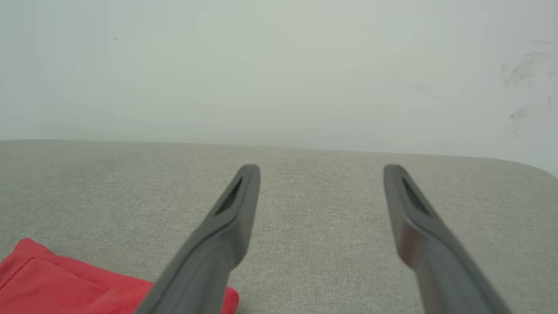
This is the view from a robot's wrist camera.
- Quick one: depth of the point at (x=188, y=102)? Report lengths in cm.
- 73.5 centimetres
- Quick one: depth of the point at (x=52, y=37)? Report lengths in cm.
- 74.1 centimetres
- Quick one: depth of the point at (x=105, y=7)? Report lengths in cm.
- 68.0 centimetres
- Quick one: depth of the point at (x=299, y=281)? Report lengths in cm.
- 27.1 centimetres
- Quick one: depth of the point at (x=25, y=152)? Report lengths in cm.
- 58.1 centimetres
